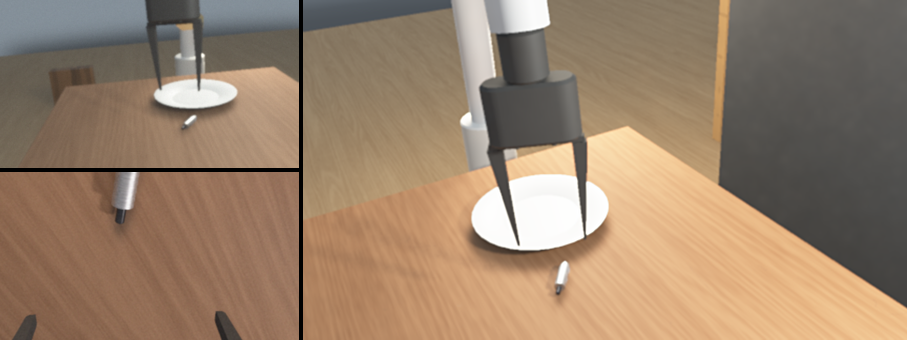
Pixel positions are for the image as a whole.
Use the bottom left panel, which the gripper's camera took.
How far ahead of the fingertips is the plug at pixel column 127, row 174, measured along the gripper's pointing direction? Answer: 6.5 cm forward.
